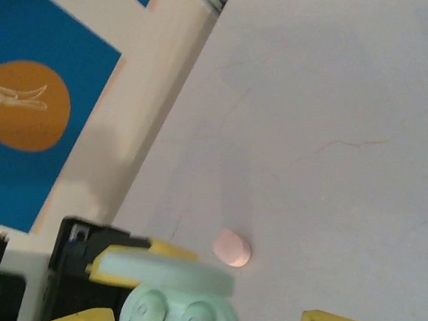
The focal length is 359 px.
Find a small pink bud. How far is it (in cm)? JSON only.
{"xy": [232, 248], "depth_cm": 48.3}
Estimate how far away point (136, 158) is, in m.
0.823
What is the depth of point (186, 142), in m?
0.690
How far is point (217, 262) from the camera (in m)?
0.523
